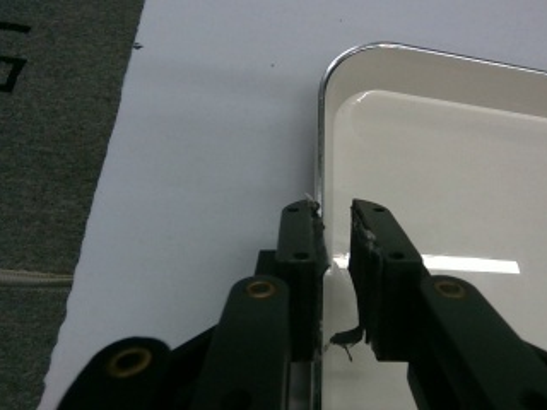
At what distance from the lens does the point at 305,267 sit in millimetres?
71

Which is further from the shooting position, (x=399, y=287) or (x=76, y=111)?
(x=76, y=111)

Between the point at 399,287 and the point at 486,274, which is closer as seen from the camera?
the point at 399,287

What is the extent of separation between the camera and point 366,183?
0.122 metres

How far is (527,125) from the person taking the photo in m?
0.146

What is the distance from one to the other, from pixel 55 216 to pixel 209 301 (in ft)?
2.448

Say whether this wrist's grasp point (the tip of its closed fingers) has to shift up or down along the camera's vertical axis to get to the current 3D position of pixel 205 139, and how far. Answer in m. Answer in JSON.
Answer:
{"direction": "up", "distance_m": 0.029}

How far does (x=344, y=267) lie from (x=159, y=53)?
10.1 centimetres

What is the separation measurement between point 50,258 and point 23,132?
0.278 m

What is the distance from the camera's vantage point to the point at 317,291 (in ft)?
0.241

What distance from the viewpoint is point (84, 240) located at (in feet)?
0.364

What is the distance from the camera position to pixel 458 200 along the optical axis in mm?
128

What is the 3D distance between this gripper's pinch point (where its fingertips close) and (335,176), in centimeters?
2.2

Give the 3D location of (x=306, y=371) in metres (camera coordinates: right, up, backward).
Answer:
(0.008, -0.040, -0.088)

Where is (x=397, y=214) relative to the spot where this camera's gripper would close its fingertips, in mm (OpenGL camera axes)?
(22, 3, -10)

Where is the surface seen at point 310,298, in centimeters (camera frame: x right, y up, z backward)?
(0.7, -1.8, -7.2)

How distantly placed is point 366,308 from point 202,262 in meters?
0.053

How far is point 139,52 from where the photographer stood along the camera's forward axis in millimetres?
137

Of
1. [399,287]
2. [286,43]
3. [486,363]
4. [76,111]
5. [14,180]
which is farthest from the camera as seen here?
[76,111]

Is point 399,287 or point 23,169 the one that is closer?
point 399,287

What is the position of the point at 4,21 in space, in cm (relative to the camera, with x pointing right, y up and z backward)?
(-60.4, 41.5, -87.9)

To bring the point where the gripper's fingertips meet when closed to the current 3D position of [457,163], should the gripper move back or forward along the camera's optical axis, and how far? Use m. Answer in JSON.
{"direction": "forward", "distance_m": 0.023}

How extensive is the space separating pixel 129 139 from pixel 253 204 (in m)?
0.046

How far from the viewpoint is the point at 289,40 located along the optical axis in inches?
5.80

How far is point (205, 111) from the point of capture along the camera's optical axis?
0.130 m

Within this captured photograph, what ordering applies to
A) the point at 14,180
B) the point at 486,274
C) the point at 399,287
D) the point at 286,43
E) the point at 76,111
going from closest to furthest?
the point at 399,287, the point at 486,274, the point at 286,43, the point at 14,180, the point at 76,111
